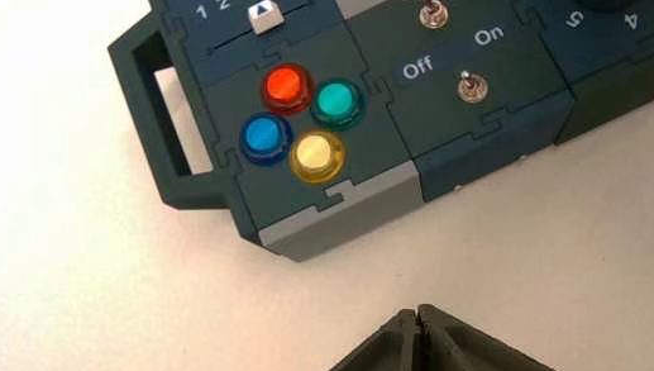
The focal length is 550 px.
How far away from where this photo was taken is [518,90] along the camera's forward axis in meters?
0.315

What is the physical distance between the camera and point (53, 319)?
432 mm

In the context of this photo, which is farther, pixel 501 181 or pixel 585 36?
pixel 501 181

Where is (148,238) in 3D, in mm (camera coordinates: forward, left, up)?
(433, 135, -42)

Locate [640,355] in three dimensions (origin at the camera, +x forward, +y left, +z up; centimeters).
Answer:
(33.7, -20.9, -11.2)

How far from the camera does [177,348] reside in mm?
405

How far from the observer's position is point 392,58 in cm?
33.7

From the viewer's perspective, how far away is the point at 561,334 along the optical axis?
351 millimetres

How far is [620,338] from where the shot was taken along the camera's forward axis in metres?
0.342

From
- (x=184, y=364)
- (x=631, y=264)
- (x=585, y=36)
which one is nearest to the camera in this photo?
(x=585, y=36)

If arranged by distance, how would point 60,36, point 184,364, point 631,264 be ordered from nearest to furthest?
point 631,264 → point 184,364 → point 60,36

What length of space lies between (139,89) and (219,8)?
0.073 metres

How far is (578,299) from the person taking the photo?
1.164 feet

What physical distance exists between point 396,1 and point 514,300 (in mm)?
211

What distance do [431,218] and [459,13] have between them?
14.0 cm

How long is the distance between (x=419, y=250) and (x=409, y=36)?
0.146 m

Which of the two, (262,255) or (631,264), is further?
(262,255)

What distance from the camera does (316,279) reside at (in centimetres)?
39.7

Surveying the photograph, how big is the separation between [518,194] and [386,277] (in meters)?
0.112

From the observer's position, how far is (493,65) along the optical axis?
323mm

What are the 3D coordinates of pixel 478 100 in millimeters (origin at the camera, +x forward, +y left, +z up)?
(318, -89, 49)

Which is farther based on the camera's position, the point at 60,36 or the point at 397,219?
the point at 60,36

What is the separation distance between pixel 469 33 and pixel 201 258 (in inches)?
9.78
